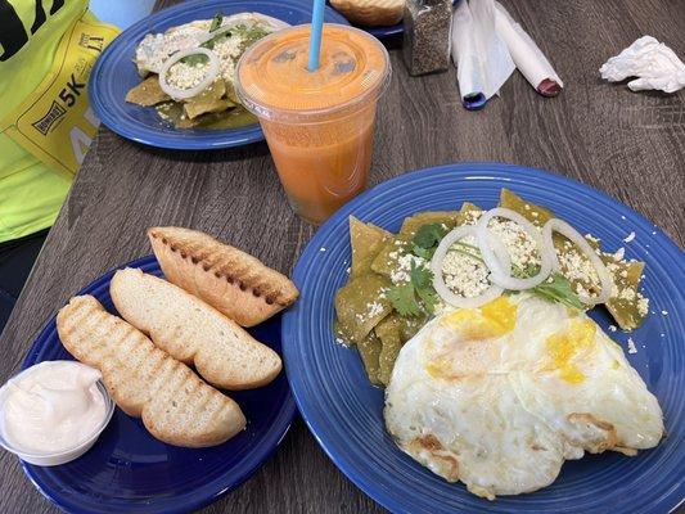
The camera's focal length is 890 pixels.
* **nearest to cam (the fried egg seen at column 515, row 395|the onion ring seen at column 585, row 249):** fried egg
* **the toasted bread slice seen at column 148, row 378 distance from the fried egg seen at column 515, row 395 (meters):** 0.214
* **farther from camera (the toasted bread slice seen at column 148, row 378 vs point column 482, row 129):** point column 482, row 129
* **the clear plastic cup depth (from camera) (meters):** 0.571
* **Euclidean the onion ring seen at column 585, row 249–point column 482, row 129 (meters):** 0.193
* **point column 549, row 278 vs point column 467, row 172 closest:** point column 549, row 278
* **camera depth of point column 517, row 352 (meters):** 0.490
